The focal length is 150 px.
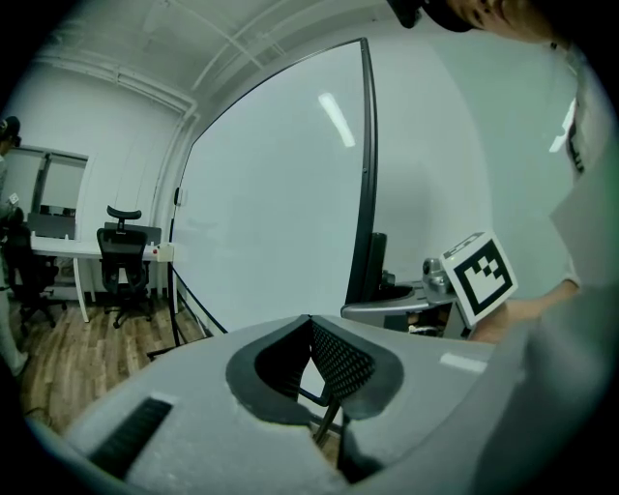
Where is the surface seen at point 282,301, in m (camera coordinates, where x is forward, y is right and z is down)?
(0.283, -0.056, 0.115)

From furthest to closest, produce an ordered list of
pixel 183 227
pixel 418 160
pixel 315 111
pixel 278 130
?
pixel 183 227
pixel 418 160
pixel 278 130
pixel 315 111

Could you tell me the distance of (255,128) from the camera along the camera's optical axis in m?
0.384

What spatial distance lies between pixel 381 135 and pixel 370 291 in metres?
0.683

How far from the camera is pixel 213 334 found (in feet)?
3.674

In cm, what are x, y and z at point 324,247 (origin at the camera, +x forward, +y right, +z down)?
(24.8, 2.4, 0.4)

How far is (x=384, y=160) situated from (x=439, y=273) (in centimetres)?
54.7

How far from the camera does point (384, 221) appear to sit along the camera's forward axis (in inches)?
20.20

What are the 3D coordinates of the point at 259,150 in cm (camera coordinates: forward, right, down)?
(35.8, -14.2, -26.5)

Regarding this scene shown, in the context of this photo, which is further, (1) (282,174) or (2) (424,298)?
(1) (282,174)

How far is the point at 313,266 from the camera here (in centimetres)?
25.5

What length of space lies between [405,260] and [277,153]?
1.735ft

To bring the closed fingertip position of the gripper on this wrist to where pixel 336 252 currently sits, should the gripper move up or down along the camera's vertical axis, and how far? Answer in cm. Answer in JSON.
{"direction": "up", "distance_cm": 4.0}

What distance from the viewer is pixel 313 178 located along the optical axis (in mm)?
267

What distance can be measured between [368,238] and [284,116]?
398 millimetres

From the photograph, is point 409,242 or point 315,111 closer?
point 315,111

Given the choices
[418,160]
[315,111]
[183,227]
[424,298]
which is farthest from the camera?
[183,227]

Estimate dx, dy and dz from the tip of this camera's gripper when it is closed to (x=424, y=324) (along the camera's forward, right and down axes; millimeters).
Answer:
(22, 123, 39)

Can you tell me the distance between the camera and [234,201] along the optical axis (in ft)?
1.279

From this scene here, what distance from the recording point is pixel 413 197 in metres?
0.463

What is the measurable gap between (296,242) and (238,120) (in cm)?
60.1

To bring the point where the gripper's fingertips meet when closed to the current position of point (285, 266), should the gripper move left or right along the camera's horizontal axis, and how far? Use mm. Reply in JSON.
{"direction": "left", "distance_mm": 57}

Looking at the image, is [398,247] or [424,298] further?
[398,247]

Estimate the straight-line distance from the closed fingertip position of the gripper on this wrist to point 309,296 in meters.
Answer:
0.151

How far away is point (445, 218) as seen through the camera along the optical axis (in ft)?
1.327

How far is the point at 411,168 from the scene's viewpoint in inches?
18.34

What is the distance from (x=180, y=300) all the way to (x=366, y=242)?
2.460 meters
